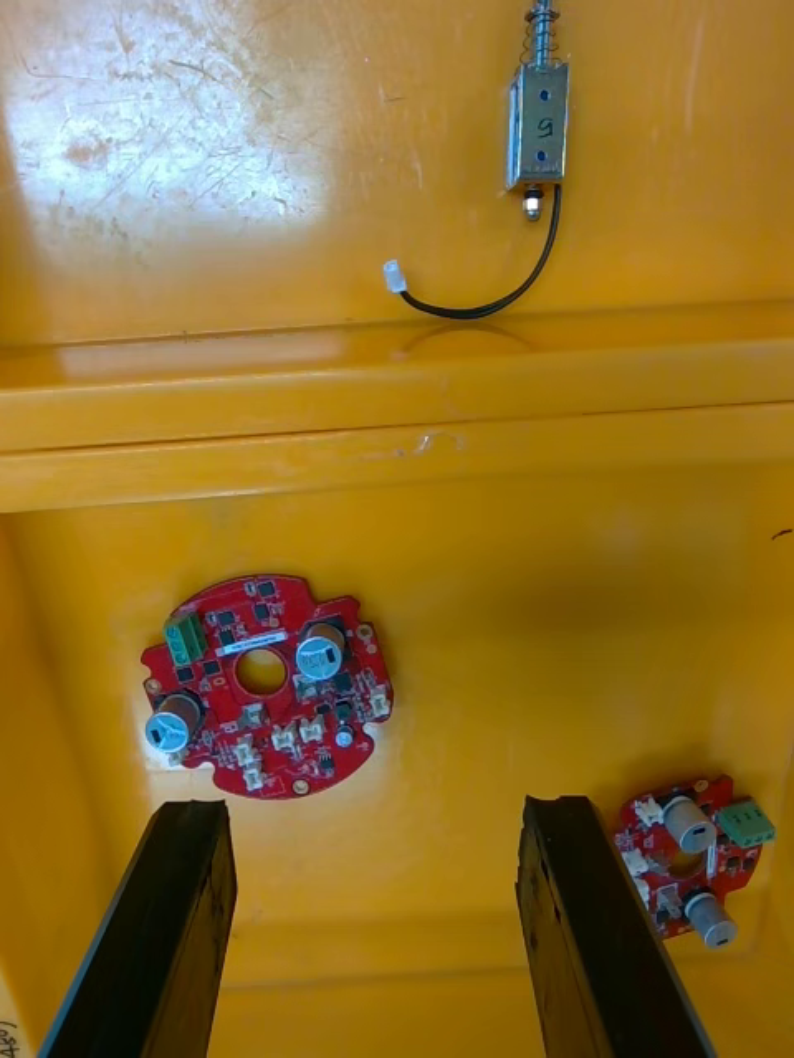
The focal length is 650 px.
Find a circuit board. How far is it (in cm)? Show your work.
Location: (313, 733)
Endpoints: (148, 695), (387, 679)
Apparent size = √((387 − 148)² + (695 − 679)²) = 240 px
True size ≈ 9.2 cm
Distance = focal length × true size ÷ apparent size = 650 × 9.2 ÷ 240 = 24.9 cm
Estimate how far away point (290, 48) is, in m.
0.184
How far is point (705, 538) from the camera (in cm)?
23.7
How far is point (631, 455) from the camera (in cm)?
15.9
